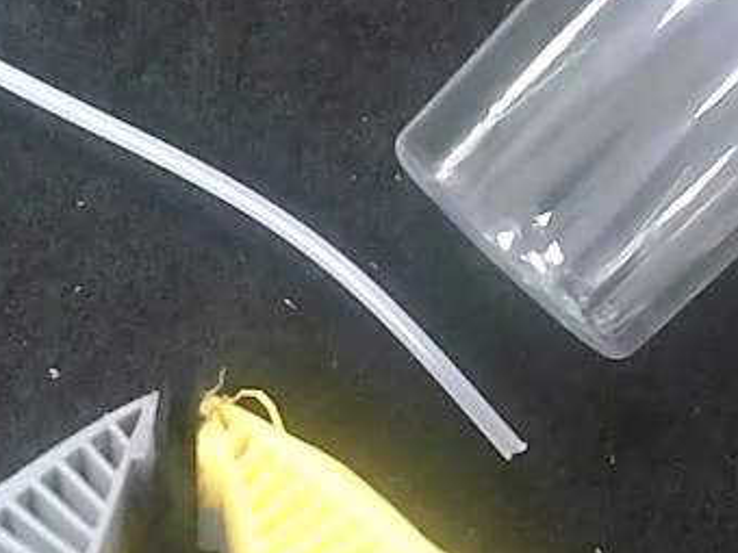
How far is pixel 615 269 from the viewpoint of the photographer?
0.164 metres

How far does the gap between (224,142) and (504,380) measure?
0.060 metres

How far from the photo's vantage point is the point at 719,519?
0.161 metres

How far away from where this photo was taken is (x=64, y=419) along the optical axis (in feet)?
0.502

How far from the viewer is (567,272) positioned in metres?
0.163

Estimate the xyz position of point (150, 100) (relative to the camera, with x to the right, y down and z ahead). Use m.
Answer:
(-0.036, -0.029, 0.162)

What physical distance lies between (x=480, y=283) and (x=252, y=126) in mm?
45

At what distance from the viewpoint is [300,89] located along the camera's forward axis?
0.541 ft

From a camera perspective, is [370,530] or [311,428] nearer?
[370,530]

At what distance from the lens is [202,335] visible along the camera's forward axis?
0.517ft

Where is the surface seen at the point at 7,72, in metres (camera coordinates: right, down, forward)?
(-0.060, -0.034, 0.160)

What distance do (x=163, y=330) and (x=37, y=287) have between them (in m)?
0.022

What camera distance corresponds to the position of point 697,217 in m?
0.167

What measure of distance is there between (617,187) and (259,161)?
0.191 ft

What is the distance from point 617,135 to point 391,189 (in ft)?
0.123

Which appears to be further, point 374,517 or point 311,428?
point 311,428

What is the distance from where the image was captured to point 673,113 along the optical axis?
0.167m

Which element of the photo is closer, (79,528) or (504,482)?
(79,528)

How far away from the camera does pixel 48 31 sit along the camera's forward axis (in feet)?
0.531

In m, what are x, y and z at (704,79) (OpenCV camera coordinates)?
(0.054, -0.032, 0.169)

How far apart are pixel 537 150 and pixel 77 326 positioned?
80mm
